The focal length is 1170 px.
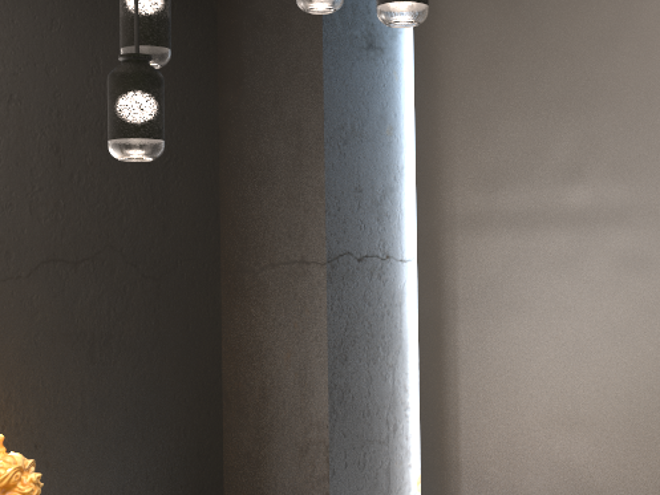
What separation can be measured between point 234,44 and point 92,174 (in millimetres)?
797

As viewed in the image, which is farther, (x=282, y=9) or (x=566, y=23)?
(x=282, y=9)

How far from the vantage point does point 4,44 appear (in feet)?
14.0

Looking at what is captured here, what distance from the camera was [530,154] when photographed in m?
4.11

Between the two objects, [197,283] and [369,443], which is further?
[197,283]

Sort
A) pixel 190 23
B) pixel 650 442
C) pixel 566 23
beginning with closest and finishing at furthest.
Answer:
1. pixel 650 442
2. pixel 566 23
3. pixel 190 23

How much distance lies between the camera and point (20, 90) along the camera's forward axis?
4.30 m

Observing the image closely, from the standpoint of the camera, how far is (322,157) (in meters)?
4.33

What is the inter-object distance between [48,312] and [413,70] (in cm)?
167

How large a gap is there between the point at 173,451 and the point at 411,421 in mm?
950

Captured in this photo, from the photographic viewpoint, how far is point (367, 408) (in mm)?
4434

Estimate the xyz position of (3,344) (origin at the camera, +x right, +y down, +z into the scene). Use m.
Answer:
(-1.16, 0.34, 4.25)

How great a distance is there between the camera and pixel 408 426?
457 cm

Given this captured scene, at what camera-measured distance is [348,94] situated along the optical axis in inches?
173

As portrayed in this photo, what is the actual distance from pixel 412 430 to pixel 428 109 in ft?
4.10

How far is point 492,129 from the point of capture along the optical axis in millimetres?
4250

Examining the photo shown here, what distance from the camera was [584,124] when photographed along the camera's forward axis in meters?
3.92

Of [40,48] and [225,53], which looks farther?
[225,53]

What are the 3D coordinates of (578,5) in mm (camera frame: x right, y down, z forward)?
(842, -820, 3937)

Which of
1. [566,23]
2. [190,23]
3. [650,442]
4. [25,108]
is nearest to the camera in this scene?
[650,442]

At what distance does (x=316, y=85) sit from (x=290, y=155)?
0.98 ft

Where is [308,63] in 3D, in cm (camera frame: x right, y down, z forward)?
(-8, -69, 438)

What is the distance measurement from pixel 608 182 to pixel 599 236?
18 centimetres
